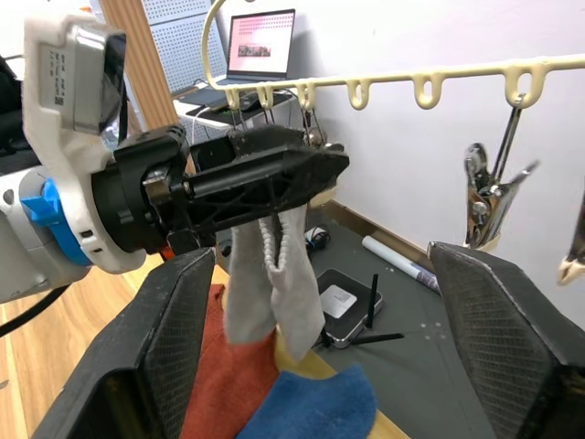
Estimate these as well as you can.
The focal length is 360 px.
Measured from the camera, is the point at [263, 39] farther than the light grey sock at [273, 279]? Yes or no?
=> yes
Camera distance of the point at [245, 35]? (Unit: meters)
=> 1.249 m
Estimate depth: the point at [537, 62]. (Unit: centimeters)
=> 13.8 cm
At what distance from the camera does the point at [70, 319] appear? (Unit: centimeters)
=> 40.3 cm
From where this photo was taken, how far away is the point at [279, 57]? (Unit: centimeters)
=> 115.1 cm
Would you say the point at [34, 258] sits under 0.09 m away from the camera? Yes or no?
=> no
